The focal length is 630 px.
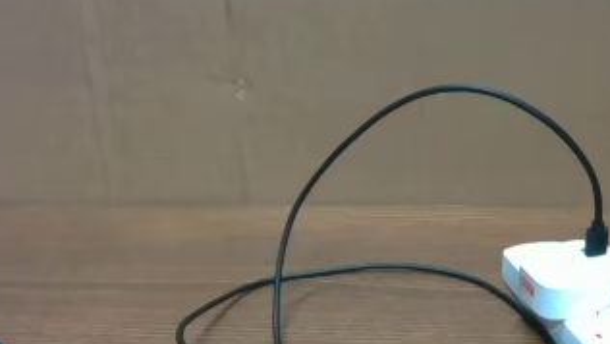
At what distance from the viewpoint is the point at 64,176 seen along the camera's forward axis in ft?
2.24

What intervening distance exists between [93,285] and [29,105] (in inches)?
9.20

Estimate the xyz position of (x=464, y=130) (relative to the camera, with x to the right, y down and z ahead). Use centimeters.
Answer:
(15.2, -3.9, 58.9)

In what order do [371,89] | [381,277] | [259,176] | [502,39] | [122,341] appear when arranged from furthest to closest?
[259,176] > [371,89] > [502,39] > [381,277] > [122,341]

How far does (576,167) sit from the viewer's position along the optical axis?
22.82 inches

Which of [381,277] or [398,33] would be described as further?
[398,33]

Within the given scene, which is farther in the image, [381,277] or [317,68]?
[317,68]

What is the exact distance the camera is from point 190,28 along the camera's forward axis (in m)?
0.61

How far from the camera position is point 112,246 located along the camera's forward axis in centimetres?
58.6

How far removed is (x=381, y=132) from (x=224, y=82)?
155 mm

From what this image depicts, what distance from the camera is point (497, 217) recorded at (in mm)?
583

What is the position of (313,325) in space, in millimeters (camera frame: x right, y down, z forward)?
(7, 109, 439)

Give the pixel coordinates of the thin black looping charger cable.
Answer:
(443, 91)

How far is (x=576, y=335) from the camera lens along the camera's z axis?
360 millimetres

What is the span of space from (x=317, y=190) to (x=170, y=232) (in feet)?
0.48

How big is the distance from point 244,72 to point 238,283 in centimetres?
21.0

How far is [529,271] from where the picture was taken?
390 mm

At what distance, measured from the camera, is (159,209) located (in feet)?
2.15
